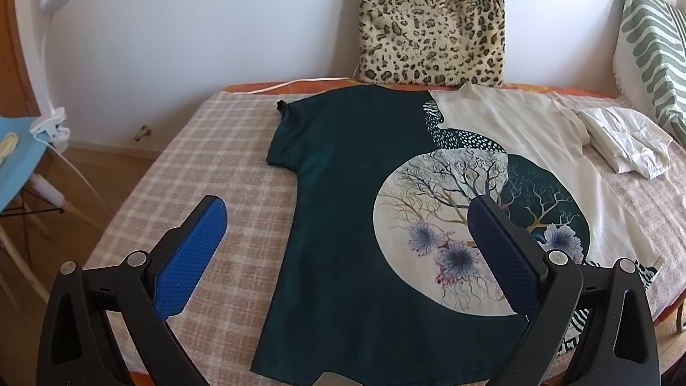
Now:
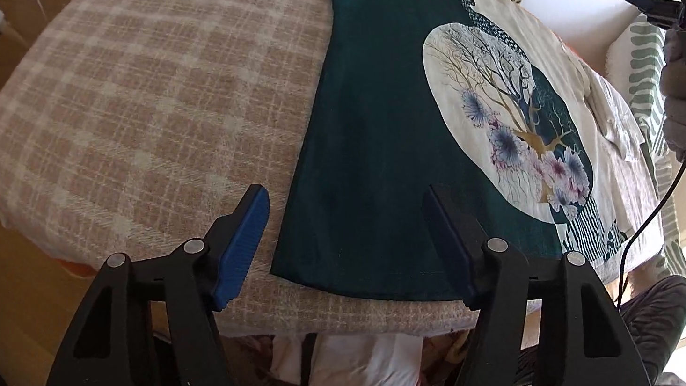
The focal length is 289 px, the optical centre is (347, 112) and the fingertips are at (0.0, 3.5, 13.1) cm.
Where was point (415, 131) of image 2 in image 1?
[357, 276]
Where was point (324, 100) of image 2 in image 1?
[287, 267]
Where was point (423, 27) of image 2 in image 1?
[378, 178]
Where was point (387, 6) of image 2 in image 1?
[344, 172]
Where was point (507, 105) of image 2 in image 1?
[464, 219]
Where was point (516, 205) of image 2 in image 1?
[465, 311]
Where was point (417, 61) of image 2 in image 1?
[367, 216]
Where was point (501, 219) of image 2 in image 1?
[441, 328]
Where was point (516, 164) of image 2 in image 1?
[470, 274]
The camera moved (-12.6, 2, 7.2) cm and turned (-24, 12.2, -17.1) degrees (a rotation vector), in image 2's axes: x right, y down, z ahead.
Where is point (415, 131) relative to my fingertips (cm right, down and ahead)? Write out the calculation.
Same point in image 1: (357, 276)
Lens distortion: large, but it mostly cancels out here
With the camera's turn undone = (357, 276) rotated by (24, -12.2, 17.1) degrees = (270, 131)
Shift in x = 270 - 415 = -145 px
Pixels from centre = 270 - 347 = -77 px
Depth = (focal length * move right - pixels from centre * move ahead) / shift = (289 * (-12.6) - (-77) * 7.2) / (-145) = (-3641.4 - (-554.4)) / (-145) = -3087 / (-145) = 21.3 cm
Right of the camera = (x - centre x) * depth / focal length = (415 - 347) * 21.3 / 289 = 5.0 cm
Down from the camera = (y - centre y) * depth / focal length = (131 - 112) * 21.3 / 289 = 1.4 cm
Offset = (right, down, depth) - fingertips = (5.0, 1.4, 21.3) - (0.0, 3.5, 13.1) = (5.0, -2.1, 8.2) cm
Between the fingers? no
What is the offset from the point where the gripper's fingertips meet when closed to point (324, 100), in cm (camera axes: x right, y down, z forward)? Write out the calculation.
Same point in image 1: (287, 267)
Lens distortion: too large to triangulate
Estimated depth: about 19.4 cm
Right of the camera = (x - centre x) * depth / focal length = (324 - 347) * 19.4 / 289 = -1.5 cm
Down from the camera = (y - centre y) * depth / focal length = (100 - 112) * 19.4 / 289 = -0.8 cm
Offset = (right, down, depth) - fingertips = (-1.5, -0.8, 19.4) - (0.0, 3.5, 13.1) = (-1.5, -4.3, 6.3) cm
Between the fingers? no
